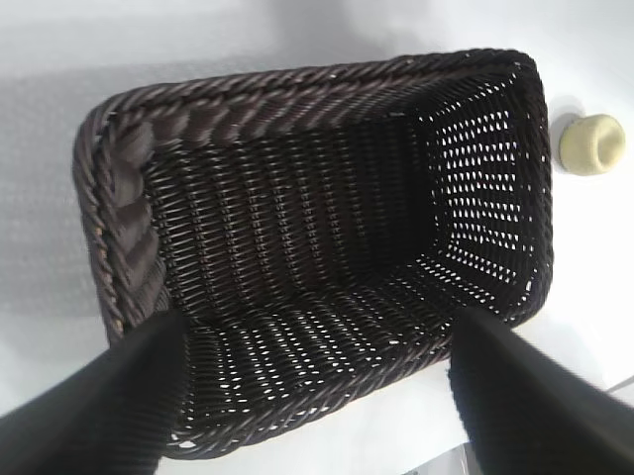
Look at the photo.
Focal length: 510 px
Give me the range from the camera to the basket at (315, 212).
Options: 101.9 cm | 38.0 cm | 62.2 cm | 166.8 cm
38.0 cm
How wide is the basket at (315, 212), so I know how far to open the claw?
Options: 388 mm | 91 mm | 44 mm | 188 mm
188 mm
